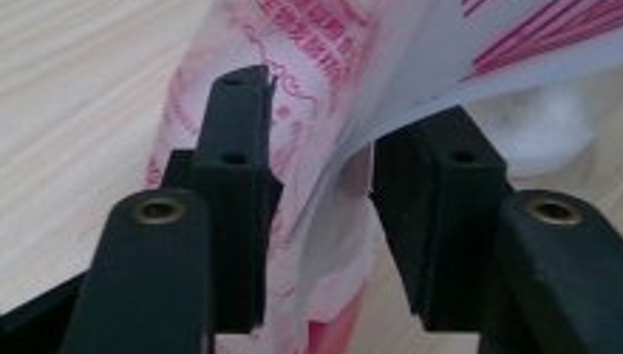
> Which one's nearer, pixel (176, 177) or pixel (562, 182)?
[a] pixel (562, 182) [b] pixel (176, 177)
[b] pixel (176, 177)
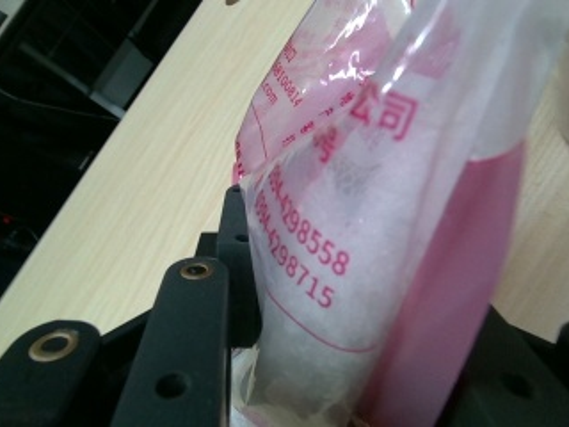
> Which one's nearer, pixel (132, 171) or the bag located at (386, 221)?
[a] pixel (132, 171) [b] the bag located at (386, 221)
[b] the bag located at (386, 221)
